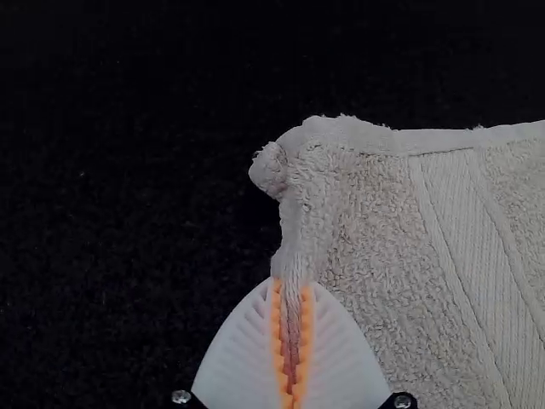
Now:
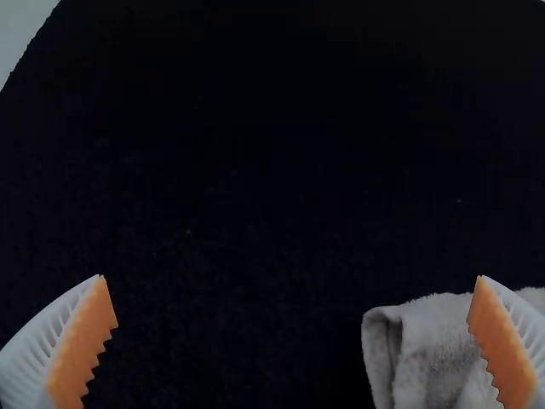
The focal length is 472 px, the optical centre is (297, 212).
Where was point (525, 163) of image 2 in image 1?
out of view
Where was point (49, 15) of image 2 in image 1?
out of view
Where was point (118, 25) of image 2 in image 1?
out of view
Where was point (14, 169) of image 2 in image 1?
out of view
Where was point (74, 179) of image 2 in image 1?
out of view
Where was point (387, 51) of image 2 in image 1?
[304, 25]
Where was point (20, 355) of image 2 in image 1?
on the gripper
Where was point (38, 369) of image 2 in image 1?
on the gripper
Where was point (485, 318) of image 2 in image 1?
on the gripper
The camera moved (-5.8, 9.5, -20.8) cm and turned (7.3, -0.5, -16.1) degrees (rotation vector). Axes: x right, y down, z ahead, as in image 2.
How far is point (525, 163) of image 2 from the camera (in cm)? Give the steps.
Match in image 1: out of view, so can't triangulate
Depth ≈ 35.0 cm
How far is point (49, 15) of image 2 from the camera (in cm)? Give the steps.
Match in image 1: out of view, so can't triangulate
Depth ≈ 31.6 cm
